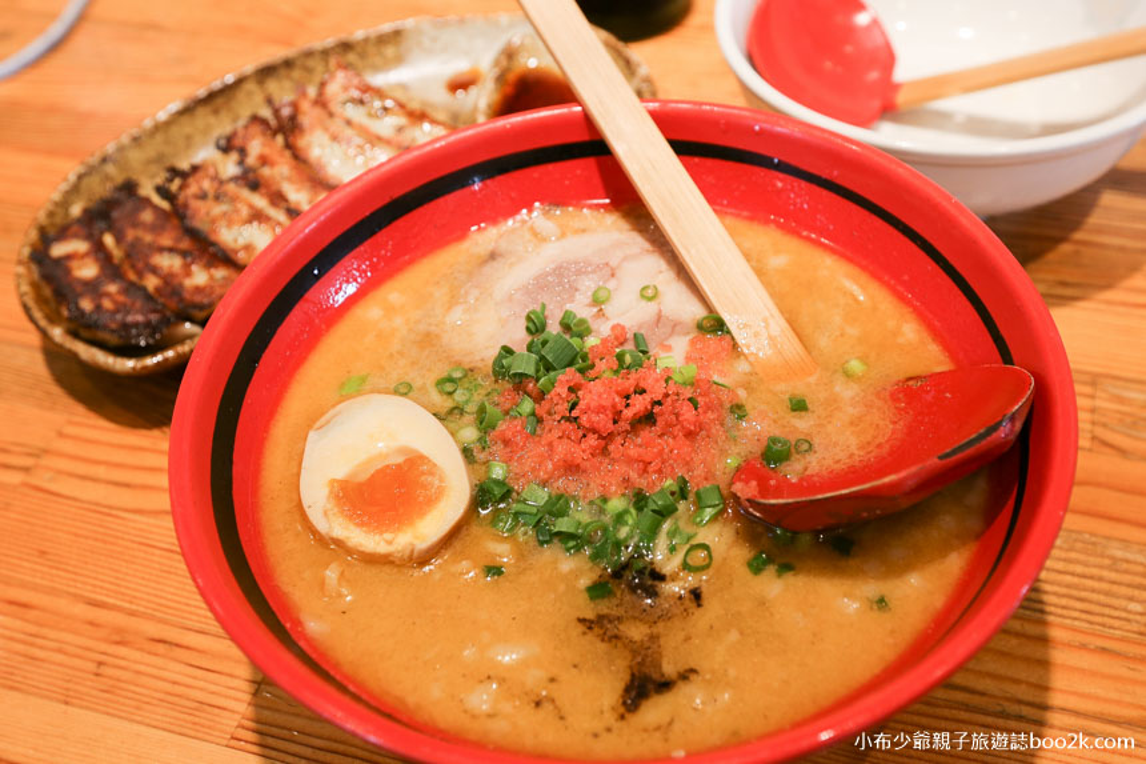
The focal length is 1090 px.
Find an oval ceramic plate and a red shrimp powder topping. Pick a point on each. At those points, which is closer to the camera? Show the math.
Oval ceramic plate: at (251, 95), depth ~ 40.6 cm
Red shrimp powder topping: at (620, 424), depth ~ 25.1 cm
Depths: 25.1 < 40.6
Answer: red shrimp powder topping
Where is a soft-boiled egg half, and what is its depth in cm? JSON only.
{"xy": [383, 478], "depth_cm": 25.0}
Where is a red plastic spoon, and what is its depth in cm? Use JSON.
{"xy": [902, 462], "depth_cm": 23.4}
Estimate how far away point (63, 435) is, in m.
0.34
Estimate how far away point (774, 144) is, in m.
0.29
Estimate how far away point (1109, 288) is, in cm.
33.4
